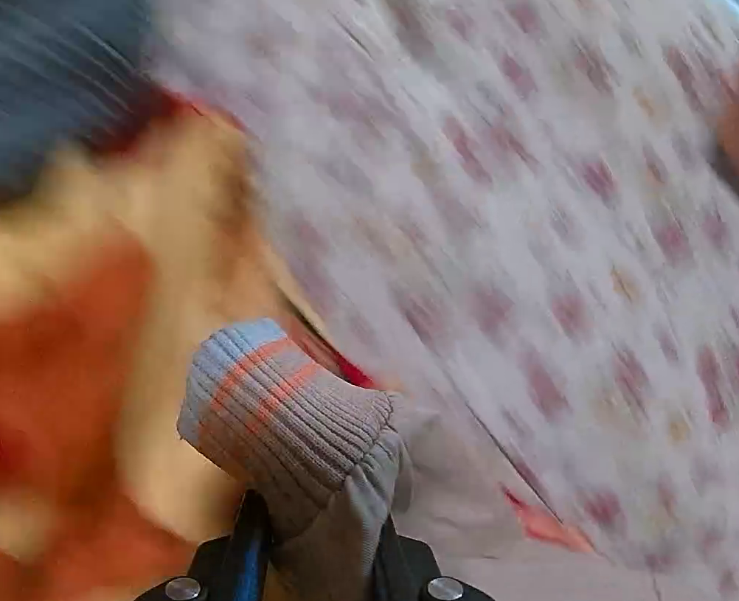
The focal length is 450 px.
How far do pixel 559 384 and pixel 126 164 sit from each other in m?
0.283

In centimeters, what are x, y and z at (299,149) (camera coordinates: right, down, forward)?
(-4.7, -10.9, 30.9)

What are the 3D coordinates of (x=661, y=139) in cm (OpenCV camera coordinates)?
(22.3, -13.3, 28.1)

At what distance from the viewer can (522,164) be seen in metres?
0.307

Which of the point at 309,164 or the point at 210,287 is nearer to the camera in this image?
the point at 210,287

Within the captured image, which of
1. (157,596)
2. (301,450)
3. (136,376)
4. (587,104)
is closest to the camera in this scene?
(157,596)

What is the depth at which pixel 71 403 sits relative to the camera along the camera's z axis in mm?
142

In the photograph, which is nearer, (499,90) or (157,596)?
(157,596)

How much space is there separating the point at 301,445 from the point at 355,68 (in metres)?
0.306

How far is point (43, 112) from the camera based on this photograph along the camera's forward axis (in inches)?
5.83

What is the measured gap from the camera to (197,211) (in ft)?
0.746

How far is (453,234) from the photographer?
295mm

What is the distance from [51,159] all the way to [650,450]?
0.388 m

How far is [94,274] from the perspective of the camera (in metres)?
0.163

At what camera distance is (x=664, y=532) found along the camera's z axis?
0.253m

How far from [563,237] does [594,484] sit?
16.9 centimetres

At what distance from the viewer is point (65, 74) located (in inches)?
6.03

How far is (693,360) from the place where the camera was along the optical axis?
27.1cm

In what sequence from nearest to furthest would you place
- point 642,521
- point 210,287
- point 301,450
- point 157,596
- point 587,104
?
point 157,596 < point 301,450 < point 210,287 < point 642,521 < point 587,104

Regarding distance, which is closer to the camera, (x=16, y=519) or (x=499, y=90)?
(x=16, y=519)

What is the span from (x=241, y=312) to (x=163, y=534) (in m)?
0.123

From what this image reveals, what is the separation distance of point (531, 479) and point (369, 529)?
22.3 centimetres

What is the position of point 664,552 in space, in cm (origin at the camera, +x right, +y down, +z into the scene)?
(23.3, 17.3, 25.1)
